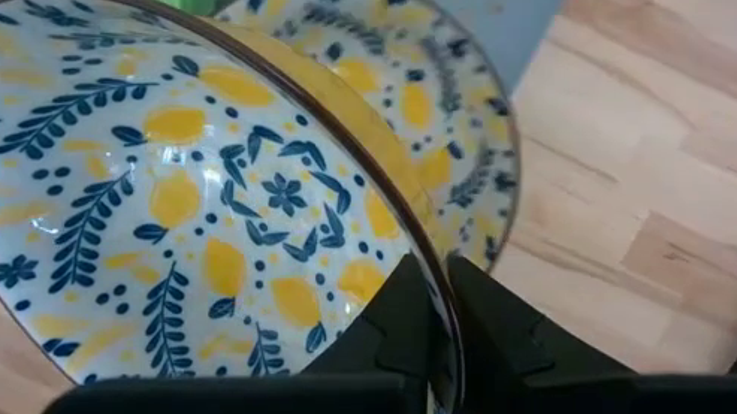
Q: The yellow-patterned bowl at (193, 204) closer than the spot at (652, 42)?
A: Yes.
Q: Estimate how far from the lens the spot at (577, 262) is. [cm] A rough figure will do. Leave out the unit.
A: 34
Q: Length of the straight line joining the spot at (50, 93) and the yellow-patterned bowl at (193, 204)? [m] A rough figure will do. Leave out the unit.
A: 0.05
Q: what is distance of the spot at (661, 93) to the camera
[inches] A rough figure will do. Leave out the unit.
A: 12
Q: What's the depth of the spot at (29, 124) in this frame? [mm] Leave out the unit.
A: 134
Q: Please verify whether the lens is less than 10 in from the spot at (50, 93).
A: Yes.
